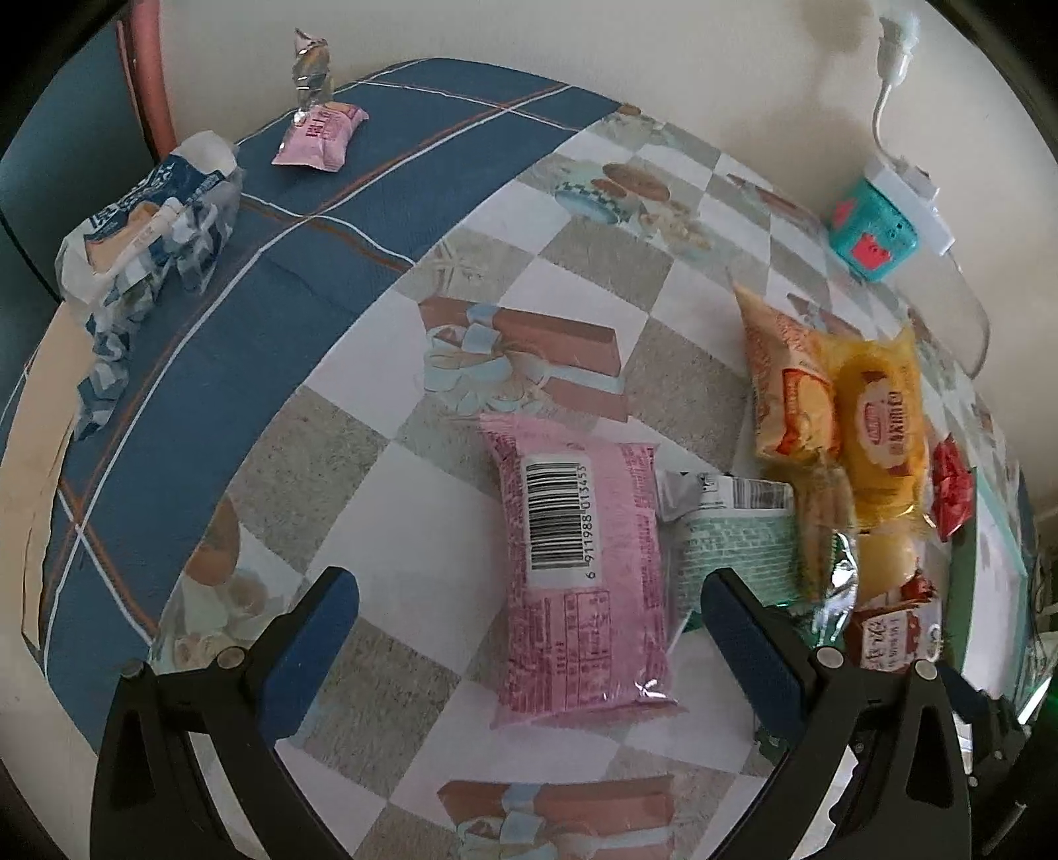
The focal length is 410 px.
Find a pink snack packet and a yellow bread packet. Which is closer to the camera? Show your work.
Pink snack packet: at (586, 593), depth ~ 10.8 cm
Yellow bread packet: at (784, 350), depth ~ 15.9 cm
Compare the depths: 10.8 < 15.9
Closer: pink snack packet
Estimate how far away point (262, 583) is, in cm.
12.2
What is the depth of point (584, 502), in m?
0.117
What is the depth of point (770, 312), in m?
0.170
